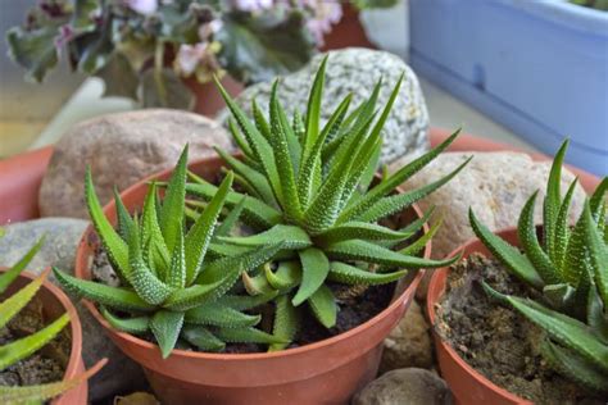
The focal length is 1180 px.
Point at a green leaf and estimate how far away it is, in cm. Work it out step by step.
Pixel: (381, 255)
Endpoints: (326, 247), (457, 260)
Size in the image = sqrt((457 - 326)**2 + (260 - 247)**2) = 132 px
Physical size ~ 4.4 cm
Distance = focal length * physical size / size in the image = 1180 * 4.4 / 132 = 39.3 cm
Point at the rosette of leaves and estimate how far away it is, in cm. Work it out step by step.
Pixel: (320, 203)
Endpoints: (276, 85), (335, 323)
Size in the image = sqrt((335 - 276)**2 + (323 - 85)**2) = 245 px
Physical size ~ 8.3 cm
Distance = focal length * physical size / size in the image = 1180 * 8.3 / 245 = 40.0 cm
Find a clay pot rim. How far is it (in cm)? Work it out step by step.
Pixel: (239, 356)
Endpoints: (75, 274), (403, 303)
Size in the image = sqrt((403 - 75)**2 + (303 - 274)**2) = 329 px
Physical size ~ 11.2 cm
Distance = focal length * physical size / size in the image = 1180 * 11.2 / 329 = 40.2 cm
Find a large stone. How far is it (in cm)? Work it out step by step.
Pixel: (357, 83)
Endpoints: (246, 89), (426, 109)
Size in the image = sqrt((426 - 246)**2 + (109 - 89)**2) = 181 px
Physical size ~ 8.0 cm
Distance = focal length * physical size / size in the image = 1180 * 8.0 / 181 = 52.2 cm
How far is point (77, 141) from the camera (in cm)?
49.9
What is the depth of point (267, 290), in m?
0.388
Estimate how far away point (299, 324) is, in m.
0.400
